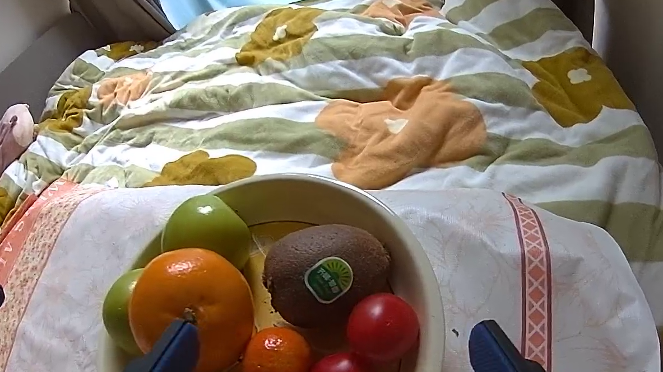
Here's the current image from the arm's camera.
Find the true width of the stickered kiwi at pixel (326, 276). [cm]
About 6.0 centimeters.
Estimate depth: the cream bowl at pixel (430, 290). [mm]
About 147 millimeters.
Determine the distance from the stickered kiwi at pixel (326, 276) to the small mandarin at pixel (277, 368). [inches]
About 1.8 inches.
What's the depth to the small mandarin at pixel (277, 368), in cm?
About 13.5 centimeters.
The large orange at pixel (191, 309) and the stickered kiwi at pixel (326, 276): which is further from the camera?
The stickered kiwi.
